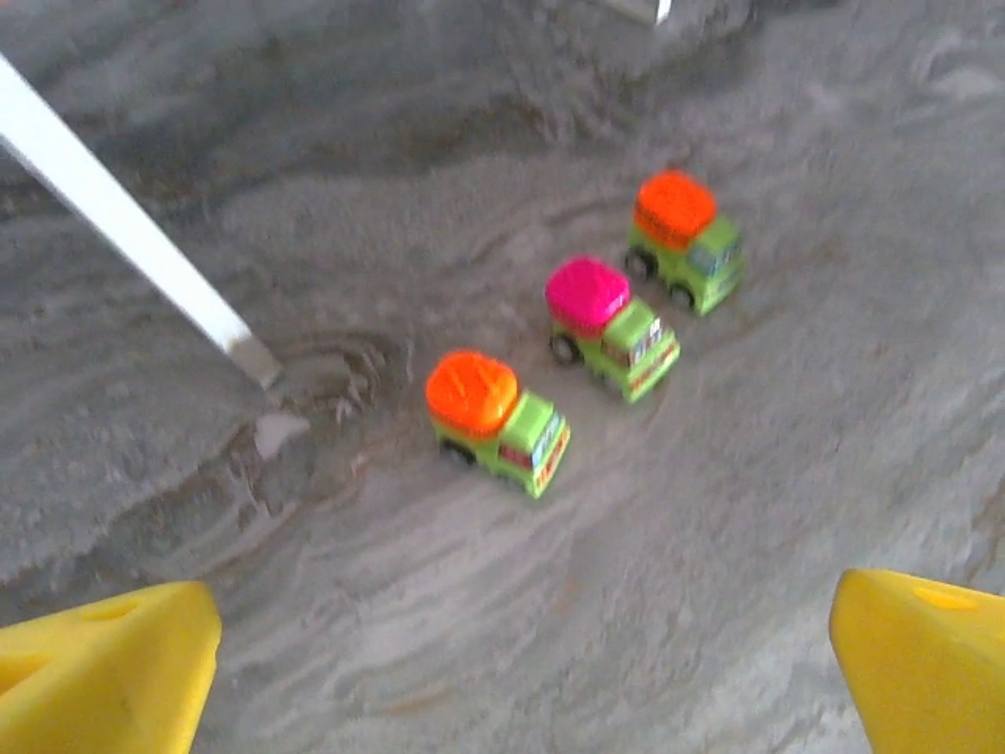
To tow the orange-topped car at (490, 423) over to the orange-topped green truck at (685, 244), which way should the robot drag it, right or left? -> right
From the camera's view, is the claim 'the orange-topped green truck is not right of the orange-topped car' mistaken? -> yes
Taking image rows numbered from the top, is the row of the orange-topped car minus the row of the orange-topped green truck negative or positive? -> positive
